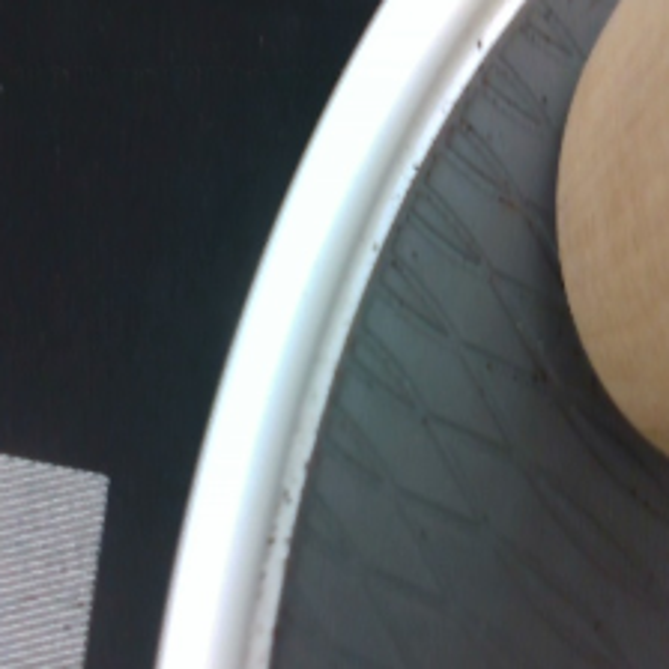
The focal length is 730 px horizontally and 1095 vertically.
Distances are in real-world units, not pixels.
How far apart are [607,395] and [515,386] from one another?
16 mm

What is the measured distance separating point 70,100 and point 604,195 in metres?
0.273

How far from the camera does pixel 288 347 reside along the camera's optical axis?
0.402ft

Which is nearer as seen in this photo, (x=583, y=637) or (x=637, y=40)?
(x=637, y=40)

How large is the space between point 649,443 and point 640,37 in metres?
0.056

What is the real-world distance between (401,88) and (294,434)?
4.4cm

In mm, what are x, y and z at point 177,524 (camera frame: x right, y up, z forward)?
(-68, -51, 299)

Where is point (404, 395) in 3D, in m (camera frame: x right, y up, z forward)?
(0.010, -0.007, 0.127)

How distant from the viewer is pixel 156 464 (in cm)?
30.1

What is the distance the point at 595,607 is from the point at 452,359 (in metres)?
0.037

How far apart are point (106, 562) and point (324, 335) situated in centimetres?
20.4

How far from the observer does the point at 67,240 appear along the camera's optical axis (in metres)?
0.312

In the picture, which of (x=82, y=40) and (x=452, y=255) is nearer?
(x=452, y=255)

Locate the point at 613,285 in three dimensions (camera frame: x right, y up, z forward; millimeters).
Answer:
(37, 5, 101)

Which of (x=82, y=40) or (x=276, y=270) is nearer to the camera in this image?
(x=276, y=270)

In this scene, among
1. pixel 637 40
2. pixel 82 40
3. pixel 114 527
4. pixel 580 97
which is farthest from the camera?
pixel 82 40

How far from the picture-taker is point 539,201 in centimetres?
13.1

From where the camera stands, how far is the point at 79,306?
0.308 m

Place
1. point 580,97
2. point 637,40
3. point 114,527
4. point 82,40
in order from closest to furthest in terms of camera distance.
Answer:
1. point 637,40
2. point 580,97
3. point 114,527
4. point 82,40

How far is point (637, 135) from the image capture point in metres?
0.090

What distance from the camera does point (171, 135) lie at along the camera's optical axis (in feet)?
1.043

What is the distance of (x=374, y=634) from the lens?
124 millimetres

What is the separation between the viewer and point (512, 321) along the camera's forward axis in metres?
0.130
